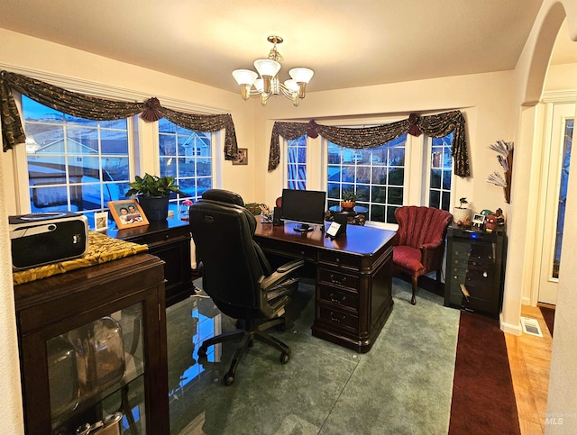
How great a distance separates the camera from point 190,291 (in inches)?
148

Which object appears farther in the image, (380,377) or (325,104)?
(325,104)

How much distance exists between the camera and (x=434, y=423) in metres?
2.01

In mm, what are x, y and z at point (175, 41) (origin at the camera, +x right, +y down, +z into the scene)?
(-945, -1468, 2832)

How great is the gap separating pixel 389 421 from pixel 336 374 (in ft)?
1.64

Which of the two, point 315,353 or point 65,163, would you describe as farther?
point 65,163

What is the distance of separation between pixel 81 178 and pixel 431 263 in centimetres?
378

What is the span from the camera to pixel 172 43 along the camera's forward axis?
2875 mm

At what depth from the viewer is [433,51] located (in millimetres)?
2979

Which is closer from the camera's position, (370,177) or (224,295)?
(224,295)

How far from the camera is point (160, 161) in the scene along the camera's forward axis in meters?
4.12

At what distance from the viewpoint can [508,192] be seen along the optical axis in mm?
3191

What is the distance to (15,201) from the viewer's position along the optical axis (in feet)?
9.29

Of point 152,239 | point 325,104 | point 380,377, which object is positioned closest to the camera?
point 380,377

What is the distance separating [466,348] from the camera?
2.80m

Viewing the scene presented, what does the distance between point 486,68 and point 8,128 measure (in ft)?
14.3

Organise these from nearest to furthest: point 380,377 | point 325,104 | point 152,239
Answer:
point 380,377 → point 152,239 → point 325,104

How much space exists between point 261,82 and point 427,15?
136cm

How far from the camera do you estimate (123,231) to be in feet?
10.4

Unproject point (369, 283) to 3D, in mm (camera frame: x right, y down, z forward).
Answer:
(632, 516, 2656)

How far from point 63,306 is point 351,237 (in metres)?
2.43

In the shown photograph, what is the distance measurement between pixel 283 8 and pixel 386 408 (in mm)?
2638

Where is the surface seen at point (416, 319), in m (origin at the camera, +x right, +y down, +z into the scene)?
(1.25, 0.99, 3.29)
